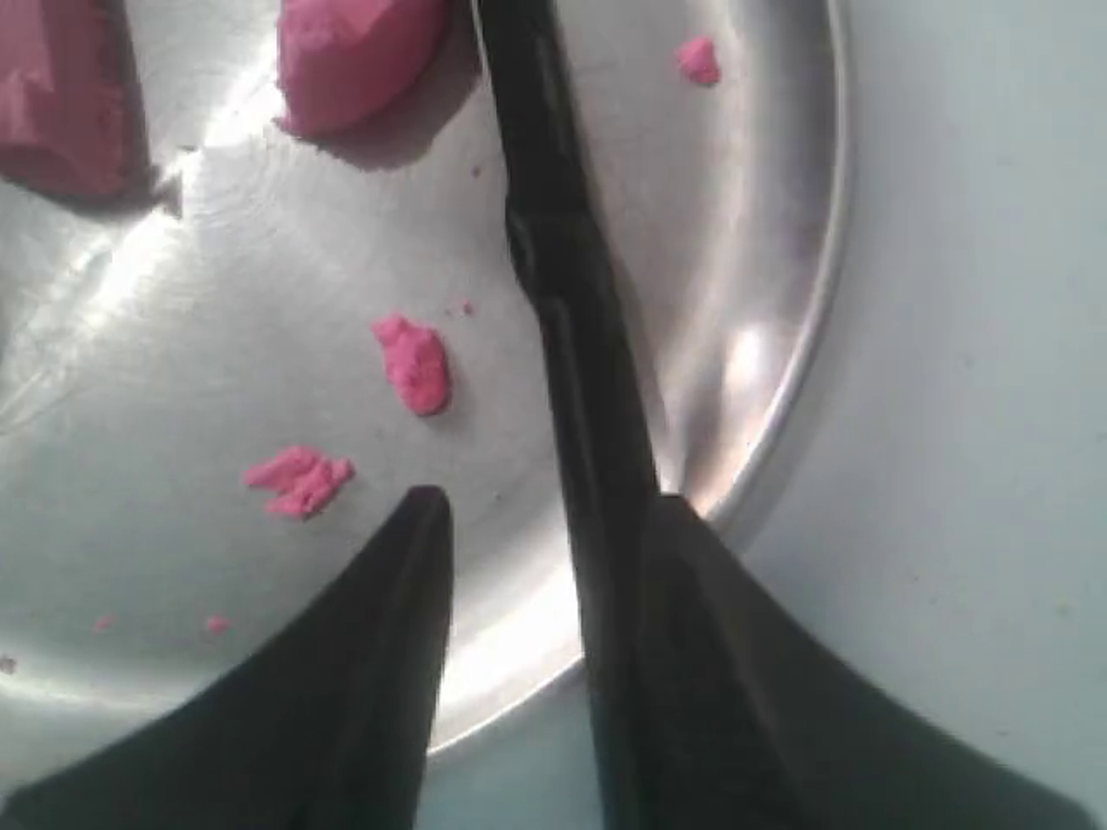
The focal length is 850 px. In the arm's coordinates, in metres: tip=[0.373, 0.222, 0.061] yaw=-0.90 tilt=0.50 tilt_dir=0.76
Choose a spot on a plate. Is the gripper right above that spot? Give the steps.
Plate: pixel (185, 336)
Spot straight below the gripper: (566, 578)
Error right in the image ≈ -0.080 m
Error up in the image ≈ 0.048 m
Image right, in the arm's axes = (cos(yaw), sin(yaw)) = (cos(-0.90), sin(-0.90)) = (0.622, -0.783)
Image up, in the arm's axes = (-sin(yaw), cos(yaw)) = (0.783, 0.622)
Move = error right * image right + error up * image up = -0.080 * (0.622, -0.783) + 0.048 * (0.783, 0.622) = (-0.012, 0.092) m
New position = tip + move = (0.373, 0.222) + (-0.012, 0.092) = (0.361, 0.314) m
Length of the move = sqrt((-0.012)^2 + 0.092^2) = 0.093 m
Lined up (within 0.02 m)? 0.093 >= 0.02, so no
